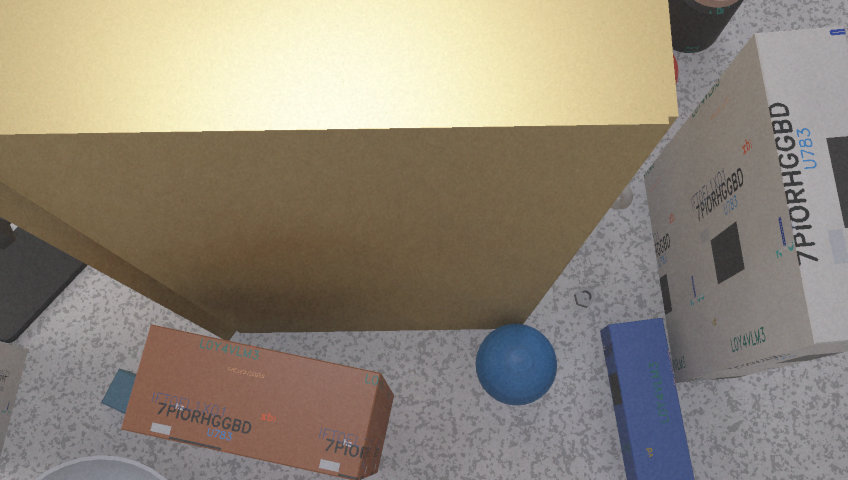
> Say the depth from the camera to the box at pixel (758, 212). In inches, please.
Close to 21.2 in.
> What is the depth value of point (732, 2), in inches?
That's 28.7 in.
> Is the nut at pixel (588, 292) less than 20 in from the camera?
no
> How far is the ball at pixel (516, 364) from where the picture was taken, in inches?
26.9 in, roughly.
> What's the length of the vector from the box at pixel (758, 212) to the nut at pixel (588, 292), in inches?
They're about 9.4 in apart.
